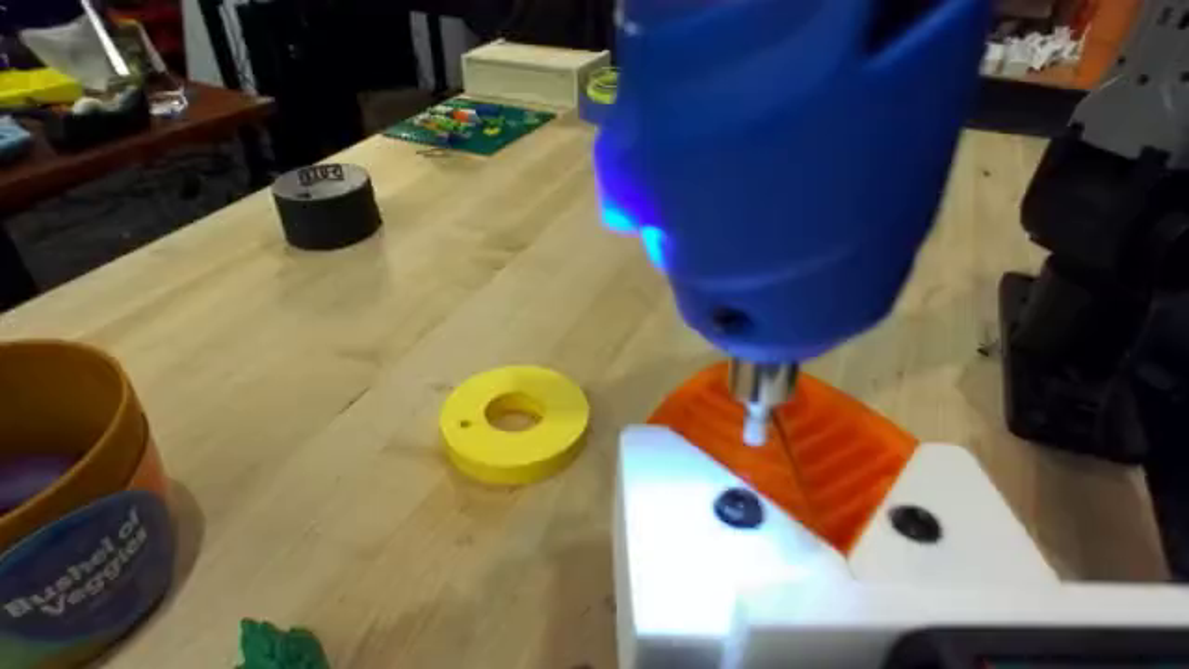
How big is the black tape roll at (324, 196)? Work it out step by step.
Physical span ≈ 8.2 cm
Edge pixels: (282, 219), (373, 193)
Span in pixels = sqrt((373 - 282)^2 + (219 - 193)^2) = 95 px
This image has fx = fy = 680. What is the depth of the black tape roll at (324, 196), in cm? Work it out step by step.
Depth = focal length * physical span / span in pixels = 680 * 8.2 / 95 = 58.7 cm
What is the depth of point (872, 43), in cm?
7.2
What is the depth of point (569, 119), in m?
0.90
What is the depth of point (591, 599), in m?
0.32
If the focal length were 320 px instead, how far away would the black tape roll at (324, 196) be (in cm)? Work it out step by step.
Depth = focal length * physical span / span in pixels = 320 * 8.2 / 95 = 27.6 cm
